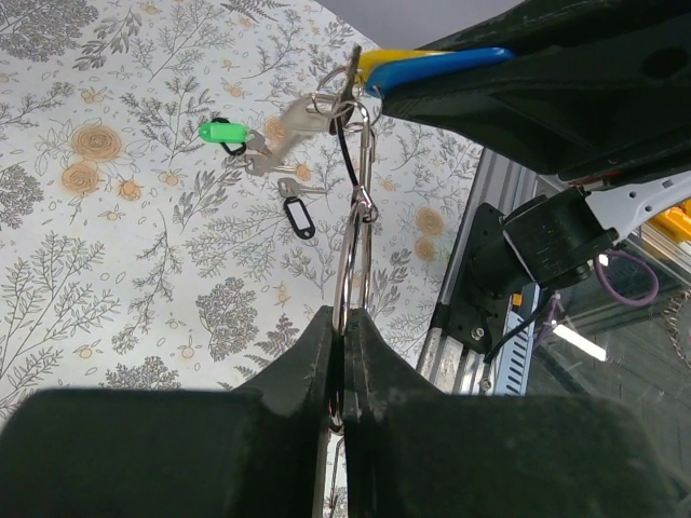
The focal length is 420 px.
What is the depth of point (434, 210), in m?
0.52
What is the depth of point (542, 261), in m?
0.39
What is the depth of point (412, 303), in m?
0.45
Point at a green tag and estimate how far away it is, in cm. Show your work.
Position in the image: (214, 132)
Edge pixels: (199, 132), (247, 132)
Size in the image = 247 - 199 = 48 px
Real size ≈ 4.9 cm
Distance from the camera = focal length · real size / size in the image = 420 · 4.9 / 48 = 42.9 cm
